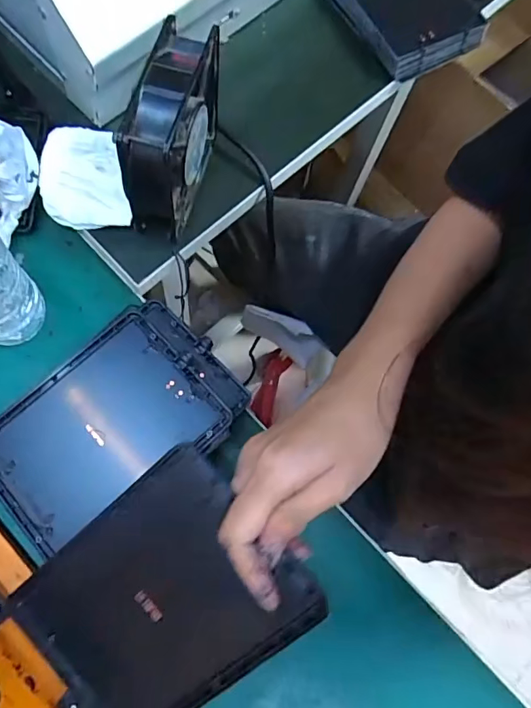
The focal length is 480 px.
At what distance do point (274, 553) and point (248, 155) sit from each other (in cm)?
35.4

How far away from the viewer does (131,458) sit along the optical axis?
33.2cm

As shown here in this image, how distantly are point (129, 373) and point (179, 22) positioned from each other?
0.311m

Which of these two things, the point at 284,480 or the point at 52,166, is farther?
the point at 52,166

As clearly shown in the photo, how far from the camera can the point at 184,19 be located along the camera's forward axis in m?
0.413

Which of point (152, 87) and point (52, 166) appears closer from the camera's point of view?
point (152, 87)

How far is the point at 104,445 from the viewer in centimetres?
33.3

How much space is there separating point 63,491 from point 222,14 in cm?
45.6

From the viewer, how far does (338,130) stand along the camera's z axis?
18.99 inches

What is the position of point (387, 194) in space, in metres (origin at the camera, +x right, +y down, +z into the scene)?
(0.253, -0.348, 1.107)

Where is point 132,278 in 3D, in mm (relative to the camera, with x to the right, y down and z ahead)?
(-122, -67, 415)

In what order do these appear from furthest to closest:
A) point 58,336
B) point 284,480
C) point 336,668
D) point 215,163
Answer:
point 215,163 → point 58,336 → point 336,668 → point 284,480

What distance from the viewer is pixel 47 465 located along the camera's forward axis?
0.322 metres

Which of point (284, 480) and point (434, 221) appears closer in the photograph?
point (284, 480)

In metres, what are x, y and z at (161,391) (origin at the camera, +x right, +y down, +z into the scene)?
(-0.081, 0.029, 0.349)

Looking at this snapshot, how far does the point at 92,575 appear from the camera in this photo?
30.4 centimetres

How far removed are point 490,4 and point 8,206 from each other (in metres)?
0.531

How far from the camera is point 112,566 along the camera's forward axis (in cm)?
31.3

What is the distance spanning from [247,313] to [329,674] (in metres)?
0.453

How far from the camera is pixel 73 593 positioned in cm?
29.3

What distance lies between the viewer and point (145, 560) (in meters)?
0.324

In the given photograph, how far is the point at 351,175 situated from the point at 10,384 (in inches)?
25.80

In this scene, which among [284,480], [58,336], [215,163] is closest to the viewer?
[284,480]
